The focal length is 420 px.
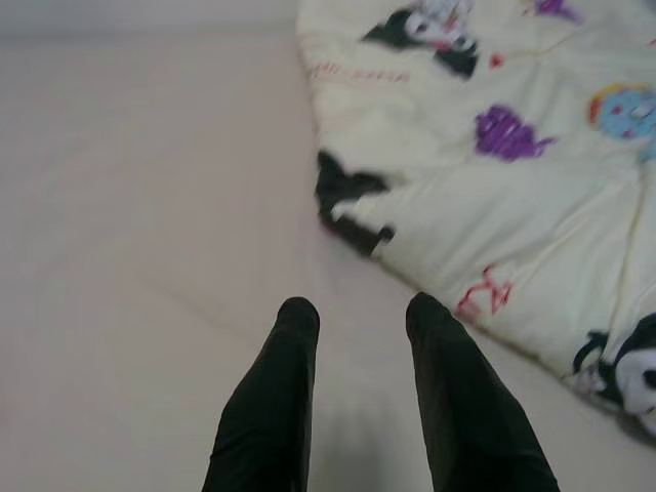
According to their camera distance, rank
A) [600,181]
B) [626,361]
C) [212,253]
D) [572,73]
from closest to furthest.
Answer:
[626,361]
[600,181]
[212,253]
[572,73]

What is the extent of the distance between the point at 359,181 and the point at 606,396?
1.001ft

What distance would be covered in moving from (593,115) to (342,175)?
348 mm

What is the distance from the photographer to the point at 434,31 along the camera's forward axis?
2.237 feet

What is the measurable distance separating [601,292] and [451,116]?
28.9cm

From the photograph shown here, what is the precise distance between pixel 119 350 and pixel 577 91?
658 millimetres

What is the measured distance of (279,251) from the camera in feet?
1.584

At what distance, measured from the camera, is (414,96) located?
0.557 metres

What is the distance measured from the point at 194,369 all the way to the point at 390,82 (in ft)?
1.454

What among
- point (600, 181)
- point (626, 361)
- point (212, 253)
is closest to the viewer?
point (626, 361)

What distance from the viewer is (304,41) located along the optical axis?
0.697 m

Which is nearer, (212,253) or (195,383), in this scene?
(195,383)

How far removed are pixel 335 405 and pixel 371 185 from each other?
236 mm

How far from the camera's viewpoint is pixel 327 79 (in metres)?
0.611

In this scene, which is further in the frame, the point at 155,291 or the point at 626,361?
the point at 155,291

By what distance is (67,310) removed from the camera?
45.4 centimetres

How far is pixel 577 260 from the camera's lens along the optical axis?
36.5cm

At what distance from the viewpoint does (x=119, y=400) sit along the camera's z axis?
0.392 meters

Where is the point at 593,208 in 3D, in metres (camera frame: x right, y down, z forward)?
(0.239, -0.032, 0.382)

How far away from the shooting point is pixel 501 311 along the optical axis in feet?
1.222

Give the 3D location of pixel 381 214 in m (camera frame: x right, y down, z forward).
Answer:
(0.049, -0.029, 0.424)

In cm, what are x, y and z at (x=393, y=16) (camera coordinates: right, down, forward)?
(9.9, -37.6, 69.2)

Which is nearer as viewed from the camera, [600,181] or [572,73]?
[600,181]
